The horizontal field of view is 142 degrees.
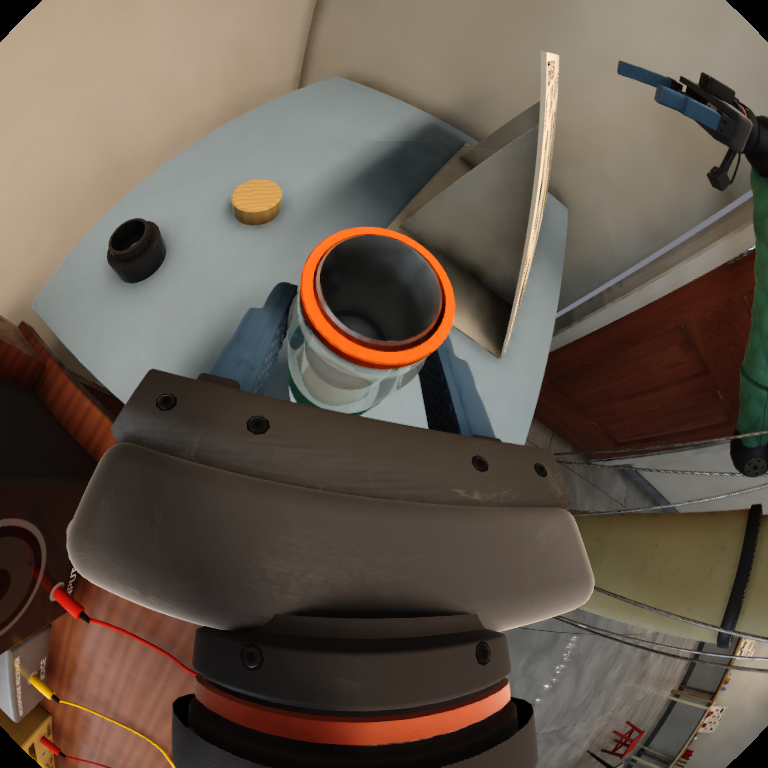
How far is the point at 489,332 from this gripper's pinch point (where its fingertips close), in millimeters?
236

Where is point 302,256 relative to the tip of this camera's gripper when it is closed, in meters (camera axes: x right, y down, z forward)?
(-0.074, -0.102, 0.151)

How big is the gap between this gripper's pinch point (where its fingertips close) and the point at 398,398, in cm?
15.2

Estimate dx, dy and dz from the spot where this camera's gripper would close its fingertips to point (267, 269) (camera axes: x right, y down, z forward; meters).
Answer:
(-0.106, -0.084, 0.136)

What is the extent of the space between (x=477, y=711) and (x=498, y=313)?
14.83 inches

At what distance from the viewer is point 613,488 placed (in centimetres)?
136.2

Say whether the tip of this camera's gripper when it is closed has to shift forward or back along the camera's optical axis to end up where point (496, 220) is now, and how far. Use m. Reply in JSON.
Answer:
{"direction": "forward", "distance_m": 0.124}

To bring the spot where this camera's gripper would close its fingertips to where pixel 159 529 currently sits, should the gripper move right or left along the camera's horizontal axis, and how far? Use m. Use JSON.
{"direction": "left", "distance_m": 0.022}

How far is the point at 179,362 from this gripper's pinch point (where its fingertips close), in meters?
0.20

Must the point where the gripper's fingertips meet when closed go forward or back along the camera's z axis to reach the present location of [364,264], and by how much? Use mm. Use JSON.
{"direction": "back", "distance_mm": 29}

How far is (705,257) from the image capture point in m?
0.33

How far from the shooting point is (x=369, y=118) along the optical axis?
0.41m

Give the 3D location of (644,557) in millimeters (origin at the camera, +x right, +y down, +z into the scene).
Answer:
(564, 376, 425)

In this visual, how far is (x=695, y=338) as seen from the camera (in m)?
0.50

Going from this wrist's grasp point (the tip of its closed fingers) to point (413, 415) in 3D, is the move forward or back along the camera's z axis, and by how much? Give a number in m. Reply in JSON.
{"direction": "forward", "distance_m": 0.143}

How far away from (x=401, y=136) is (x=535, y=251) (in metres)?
0.30

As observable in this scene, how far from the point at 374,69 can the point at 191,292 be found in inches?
25.21

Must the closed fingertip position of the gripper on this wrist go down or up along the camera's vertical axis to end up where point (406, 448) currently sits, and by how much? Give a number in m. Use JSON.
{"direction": "down", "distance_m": 0.046}

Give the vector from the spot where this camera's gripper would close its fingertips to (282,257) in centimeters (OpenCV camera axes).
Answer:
(-9.4, -10.0, 14.4)

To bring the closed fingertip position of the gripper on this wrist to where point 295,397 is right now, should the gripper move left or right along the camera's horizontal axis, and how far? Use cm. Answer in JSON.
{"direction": "left", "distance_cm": 4.4}
